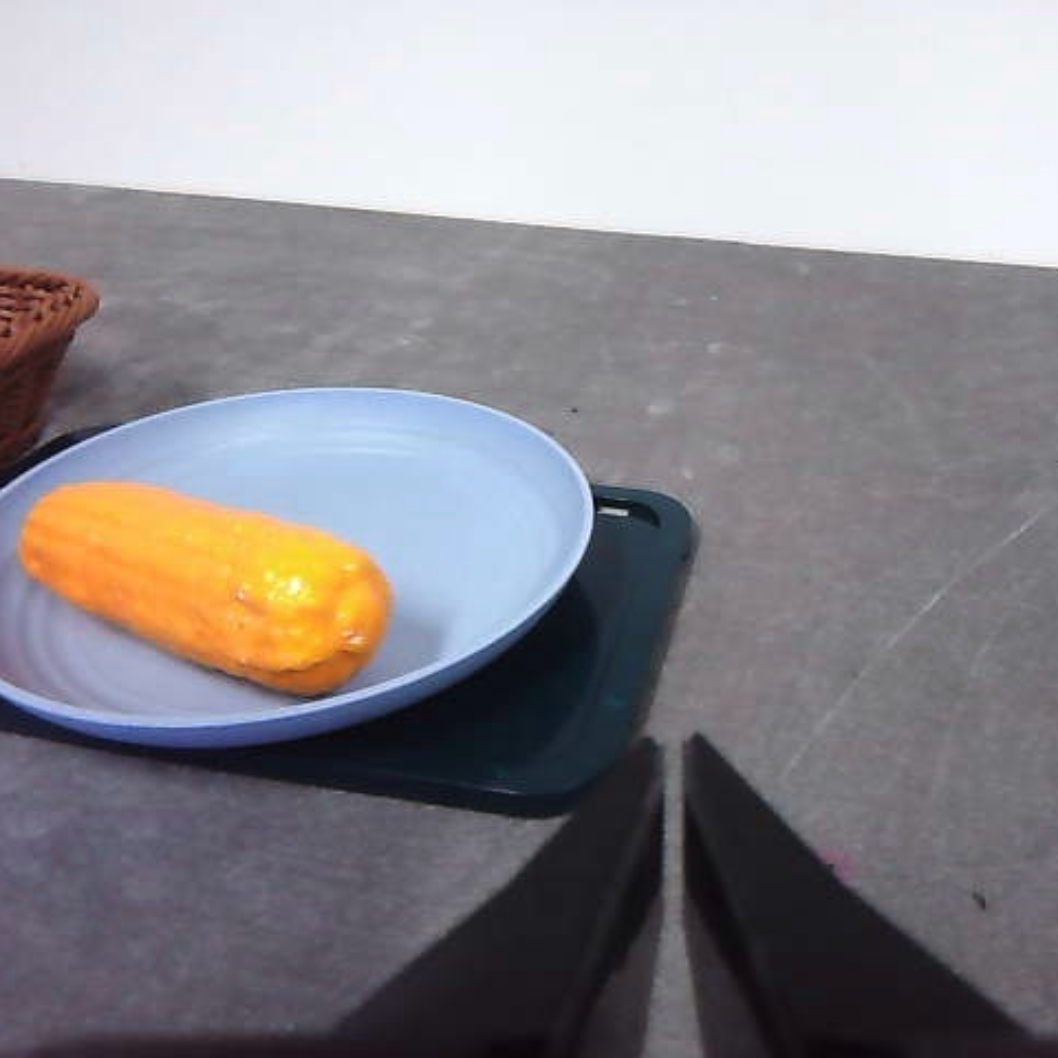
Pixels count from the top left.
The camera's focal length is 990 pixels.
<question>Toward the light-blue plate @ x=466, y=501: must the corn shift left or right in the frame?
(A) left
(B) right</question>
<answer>B</answer>
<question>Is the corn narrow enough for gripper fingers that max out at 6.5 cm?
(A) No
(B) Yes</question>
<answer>B</answer>
